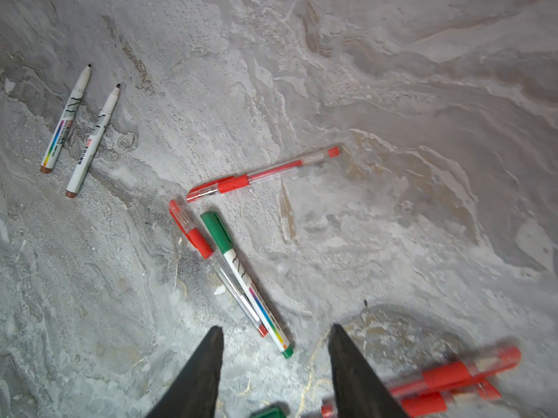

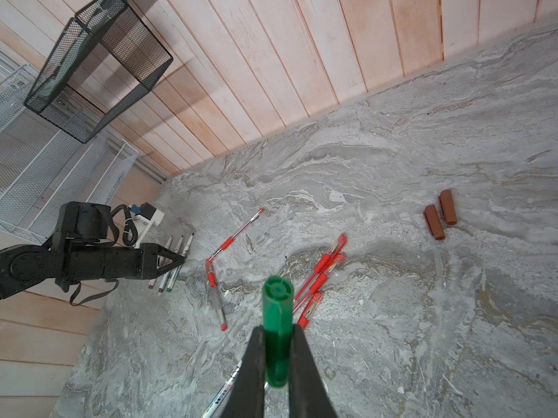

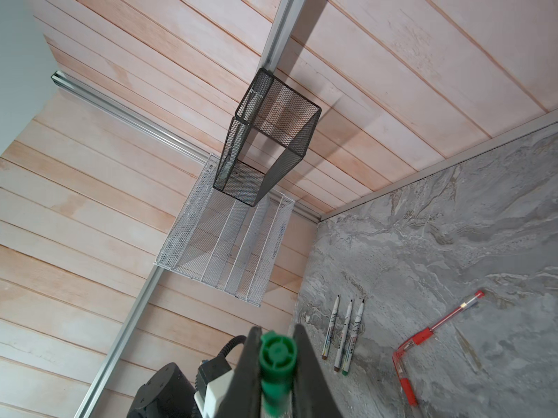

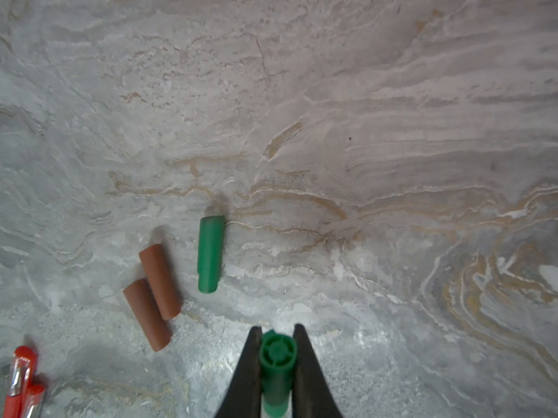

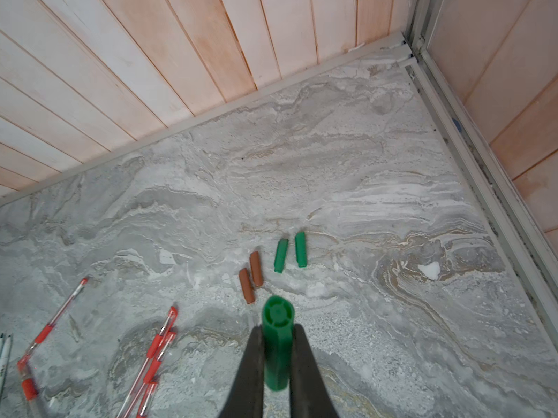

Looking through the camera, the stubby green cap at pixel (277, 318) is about 3.3 inches away.
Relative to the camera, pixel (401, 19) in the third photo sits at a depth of 12.7 inches.
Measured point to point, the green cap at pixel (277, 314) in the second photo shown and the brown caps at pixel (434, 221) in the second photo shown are 10.9 inches apart.
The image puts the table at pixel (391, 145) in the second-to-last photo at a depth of 4.5 inches.
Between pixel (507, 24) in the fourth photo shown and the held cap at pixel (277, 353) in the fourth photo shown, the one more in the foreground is the held cap at pixel (277, 353) in the fourth photo shown.
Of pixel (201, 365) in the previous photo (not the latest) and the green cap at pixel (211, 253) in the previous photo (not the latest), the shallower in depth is the green cap at pixel (211, 253) in the previous photo (not the latest).
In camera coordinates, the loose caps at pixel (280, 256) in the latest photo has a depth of 12.0 inches.
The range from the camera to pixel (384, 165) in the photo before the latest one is 4.6 inches.
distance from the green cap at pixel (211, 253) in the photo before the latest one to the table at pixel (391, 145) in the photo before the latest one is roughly 4.2 inches
